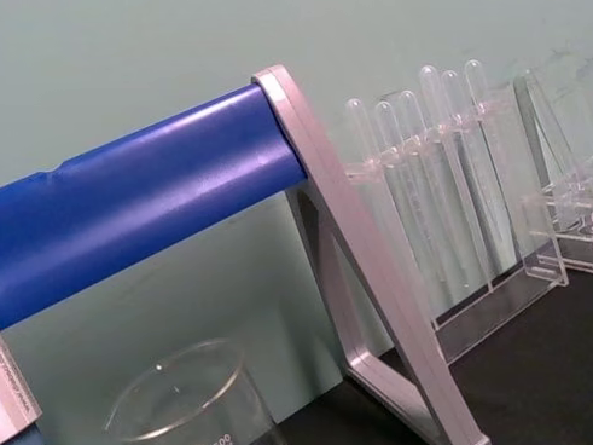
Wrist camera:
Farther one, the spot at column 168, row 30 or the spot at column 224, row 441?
spot at column 168, row 30
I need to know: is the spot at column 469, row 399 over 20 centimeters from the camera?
yes
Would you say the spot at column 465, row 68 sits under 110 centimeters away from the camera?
yes
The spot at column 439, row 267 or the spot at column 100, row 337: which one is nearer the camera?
spot at column 100, row 337
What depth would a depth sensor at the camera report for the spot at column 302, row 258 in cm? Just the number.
50.2
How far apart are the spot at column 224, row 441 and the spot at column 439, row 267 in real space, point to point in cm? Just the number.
31.1
